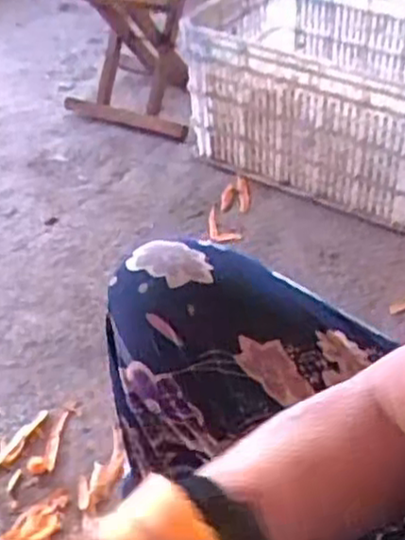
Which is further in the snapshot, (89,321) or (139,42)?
(139,42)

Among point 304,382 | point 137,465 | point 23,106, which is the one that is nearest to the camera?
point 304,382

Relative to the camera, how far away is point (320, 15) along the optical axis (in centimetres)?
141.2

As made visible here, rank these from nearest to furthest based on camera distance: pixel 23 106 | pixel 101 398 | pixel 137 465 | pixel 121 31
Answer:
1. pixel 137 465
2. pixel 101 398
3. pixel 121 31
4. pixel 23 106

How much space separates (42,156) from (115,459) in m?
0.74

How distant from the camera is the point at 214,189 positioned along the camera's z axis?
1353 mm

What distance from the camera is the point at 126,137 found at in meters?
1.45

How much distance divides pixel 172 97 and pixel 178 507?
129.7 cm

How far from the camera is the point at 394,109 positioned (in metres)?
1.10

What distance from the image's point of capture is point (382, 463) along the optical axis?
38.4 centimetres

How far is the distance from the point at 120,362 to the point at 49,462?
45.3 centimetres

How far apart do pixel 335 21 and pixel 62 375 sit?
0.84 meters

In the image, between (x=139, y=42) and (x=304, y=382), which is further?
(x=139, y=42)

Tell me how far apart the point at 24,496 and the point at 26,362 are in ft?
0.75

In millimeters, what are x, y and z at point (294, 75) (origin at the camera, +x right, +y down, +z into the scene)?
(147, -310, 1185)

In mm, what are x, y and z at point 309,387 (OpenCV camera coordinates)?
(73, 81, 488)

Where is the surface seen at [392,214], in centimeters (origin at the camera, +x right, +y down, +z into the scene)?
(31.8, -9.1, 121.4)

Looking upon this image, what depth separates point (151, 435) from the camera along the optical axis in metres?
0.55

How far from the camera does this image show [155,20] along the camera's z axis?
1.40 metres

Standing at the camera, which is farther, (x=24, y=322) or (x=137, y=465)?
(x=24, y=322)

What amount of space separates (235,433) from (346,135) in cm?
78.1

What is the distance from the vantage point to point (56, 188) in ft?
4.52

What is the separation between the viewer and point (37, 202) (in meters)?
1.35
